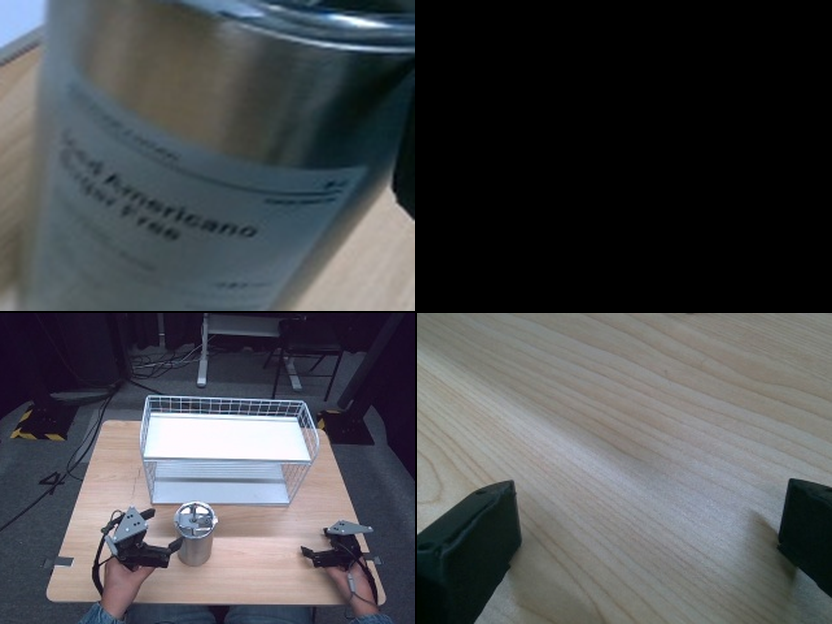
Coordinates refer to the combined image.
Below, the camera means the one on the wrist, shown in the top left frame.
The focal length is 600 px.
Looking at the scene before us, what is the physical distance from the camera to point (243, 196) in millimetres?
127

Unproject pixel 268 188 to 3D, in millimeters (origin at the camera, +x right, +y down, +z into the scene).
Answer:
(11, 6, 126)

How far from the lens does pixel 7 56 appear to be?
0.290 m

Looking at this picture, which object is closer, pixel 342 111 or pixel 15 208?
pixel 342 111

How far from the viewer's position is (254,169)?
0.122 meters

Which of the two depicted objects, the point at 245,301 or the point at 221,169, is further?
the point at 245,301

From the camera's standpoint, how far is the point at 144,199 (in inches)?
5.22

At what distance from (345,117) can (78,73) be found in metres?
0.052

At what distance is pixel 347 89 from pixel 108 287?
0.082 m

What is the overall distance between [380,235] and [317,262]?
14.3 centimetres

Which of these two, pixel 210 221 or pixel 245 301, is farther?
pixel 245 301

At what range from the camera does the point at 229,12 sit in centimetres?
10.1

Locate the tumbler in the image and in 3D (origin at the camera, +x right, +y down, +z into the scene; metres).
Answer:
(221, 158), at (0.002, 0.000, 0.121)

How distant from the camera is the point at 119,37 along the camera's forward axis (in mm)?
111

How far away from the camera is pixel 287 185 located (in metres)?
0.126

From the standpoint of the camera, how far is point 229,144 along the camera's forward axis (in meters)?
0.118

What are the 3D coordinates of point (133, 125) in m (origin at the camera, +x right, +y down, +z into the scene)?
(-0.015, -0.006, 0.121)
